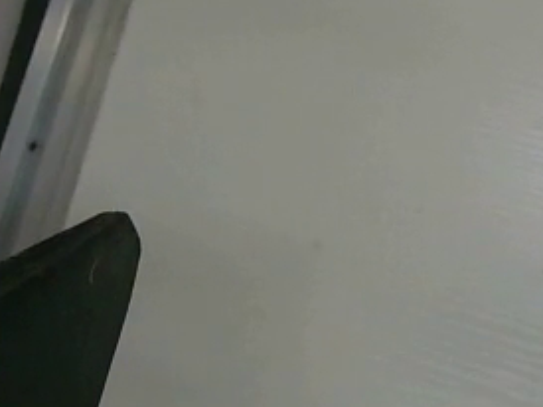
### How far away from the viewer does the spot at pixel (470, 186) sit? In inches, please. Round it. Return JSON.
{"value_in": 13}

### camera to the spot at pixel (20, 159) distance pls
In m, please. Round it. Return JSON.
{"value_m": 0.34}

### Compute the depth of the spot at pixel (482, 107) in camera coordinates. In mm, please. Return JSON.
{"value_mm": 317}

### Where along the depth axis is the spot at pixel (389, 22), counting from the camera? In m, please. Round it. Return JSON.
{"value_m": 0.32}

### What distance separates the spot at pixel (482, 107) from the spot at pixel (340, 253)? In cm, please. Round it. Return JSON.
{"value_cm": 9}

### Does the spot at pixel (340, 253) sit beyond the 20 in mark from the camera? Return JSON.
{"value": false}

